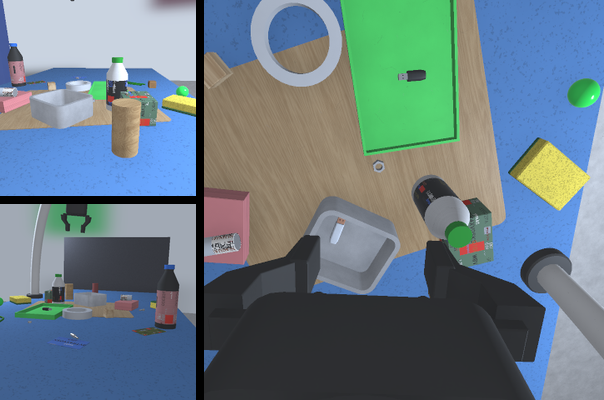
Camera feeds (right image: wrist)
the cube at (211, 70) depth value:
14.1 inches
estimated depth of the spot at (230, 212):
16.9 inches
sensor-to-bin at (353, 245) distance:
20.5 inches
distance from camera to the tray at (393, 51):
16.3 inches
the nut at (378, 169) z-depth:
18.7 inches
